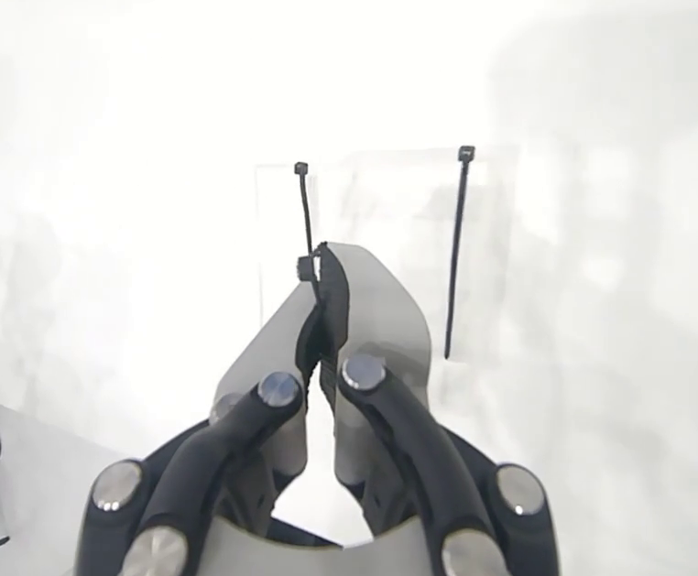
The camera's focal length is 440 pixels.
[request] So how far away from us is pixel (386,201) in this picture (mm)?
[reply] 191 millimetres
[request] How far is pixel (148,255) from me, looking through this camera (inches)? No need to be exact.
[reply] 10 inches
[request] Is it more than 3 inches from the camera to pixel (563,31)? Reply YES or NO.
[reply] YES
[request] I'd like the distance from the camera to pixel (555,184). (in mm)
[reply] 164 millimetres
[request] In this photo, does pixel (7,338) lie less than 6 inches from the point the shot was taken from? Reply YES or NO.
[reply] NO
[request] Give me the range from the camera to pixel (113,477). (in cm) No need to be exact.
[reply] 7 centimetres
